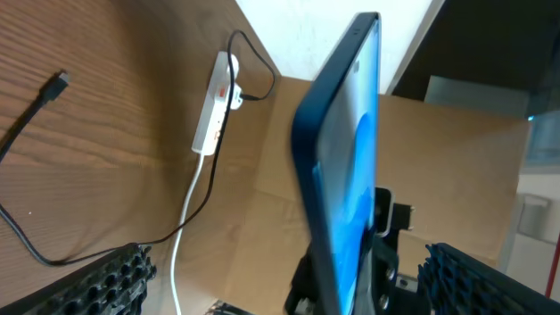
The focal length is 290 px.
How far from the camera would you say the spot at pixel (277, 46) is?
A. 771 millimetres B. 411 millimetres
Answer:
A. 771 millimetres
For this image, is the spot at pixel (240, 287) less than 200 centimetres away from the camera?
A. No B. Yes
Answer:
B. Yes
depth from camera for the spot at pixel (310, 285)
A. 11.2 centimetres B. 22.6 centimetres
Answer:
B. 22.6 centimetres
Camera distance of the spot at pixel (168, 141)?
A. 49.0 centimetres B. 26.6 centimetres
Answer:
A. 49.0 centimetres
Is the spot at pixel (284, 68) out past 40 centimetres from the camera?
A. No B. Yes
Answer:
B. Yes
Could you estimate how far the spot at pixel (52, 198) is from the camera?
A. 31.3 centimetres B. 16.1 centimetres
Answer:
A. 31.3 centimetres
